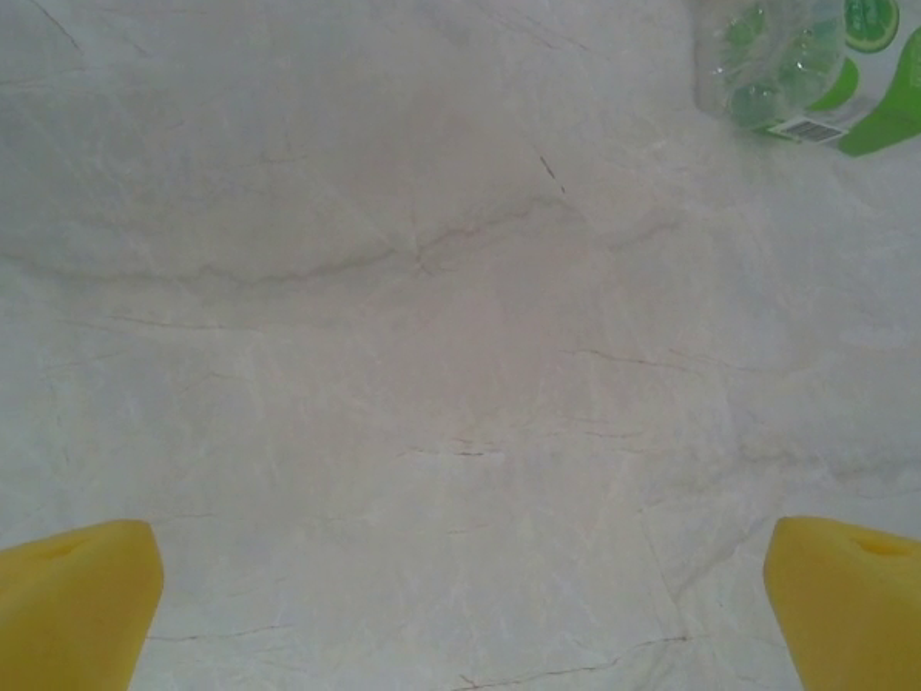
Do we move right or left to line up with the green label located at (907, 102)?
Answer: right
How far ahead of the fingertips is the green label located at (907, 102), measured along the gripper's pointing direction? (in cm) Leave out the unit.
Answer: 20.0
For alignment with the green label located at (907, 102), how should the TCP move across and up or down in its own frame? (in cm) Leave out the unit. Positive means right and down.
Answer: 19.0, -4.5
